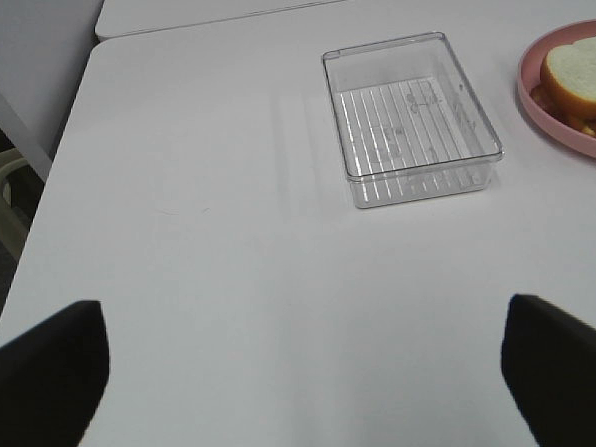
Operator: The pink plate @ column 528, row 76 vs the surface at column 489, row 392: how much deeper into the scene is the first?
Robot: 0.169 meters
Operator: The surface at column 332, row 277 is how far from the camera?
Robot: 0.411 meters
Operator: How far back from the surface at column 63, row 425 is the surface at column 35, row 51 along the optical axis?
Robot: 0.475 meters
Operator: Tell me the distance from the viewpoint to the surface at column 570, row 210.
Robot: 0.420 meters
Operator: is the camera less than 1 meter away from the surface at column 74, row 196
Write 1 for yes and 0 for no.
Robot: 1
